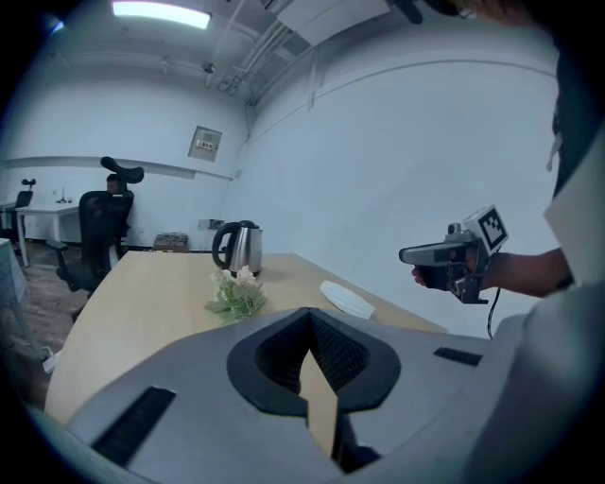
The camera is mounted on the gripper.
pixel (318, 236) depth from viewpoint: 0.886 meters.
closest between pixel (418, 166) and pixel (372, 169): Pixel (418, 166).
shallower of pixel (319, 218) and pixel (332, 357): Pixel (332, 357).
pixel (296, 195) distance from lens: 1.059 meters.
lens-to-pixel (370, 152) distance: 0.641 meters.
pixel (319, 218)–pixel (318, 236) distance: 0.113 meters.
